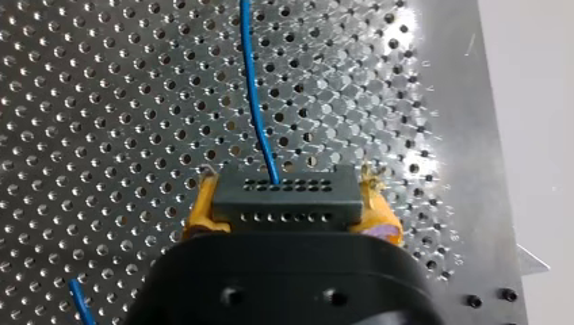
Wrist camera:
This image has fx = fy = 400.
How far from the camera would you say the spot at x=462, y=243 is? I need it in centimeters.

about 33.2 cm

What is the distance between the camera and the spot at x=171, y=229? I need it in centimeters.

about 32.9 cm

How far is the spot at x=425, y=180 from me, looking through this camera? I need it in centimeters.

about 32.8 cm

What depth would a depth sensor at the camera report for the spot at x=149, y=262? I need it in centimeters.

about 33.2 cm

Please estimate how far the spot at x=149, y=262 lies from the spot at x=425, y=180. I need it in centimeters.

about 23.4 cm

